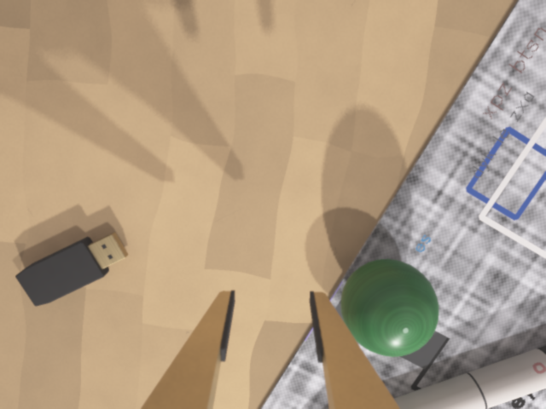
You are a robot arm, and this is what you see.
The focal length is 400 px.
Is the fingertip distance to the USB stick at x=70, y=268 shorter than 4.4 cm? No
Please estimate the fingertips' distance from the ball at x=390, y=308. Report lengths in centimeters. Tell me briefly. Something like 4.7 cm.
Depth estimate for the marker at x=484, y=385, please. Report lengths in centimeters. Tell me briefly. About 18.5 cm from the camera.
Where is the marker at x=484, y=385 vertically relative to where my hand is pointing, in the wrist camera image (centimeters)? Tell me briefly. I'd say 6.8 cm down.
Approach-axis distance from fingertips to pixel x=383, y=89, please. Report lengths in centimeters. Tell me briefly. Close to 6.2 cm.
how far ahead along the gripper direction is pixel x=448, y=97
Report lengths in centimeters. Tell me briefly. Still 6.3 cm.
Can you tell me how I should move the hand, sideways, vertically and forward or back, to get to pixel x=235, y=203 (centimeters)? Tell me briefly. Shift 1.7 cm left, 1.5 cm up and 5.2 cm forward.
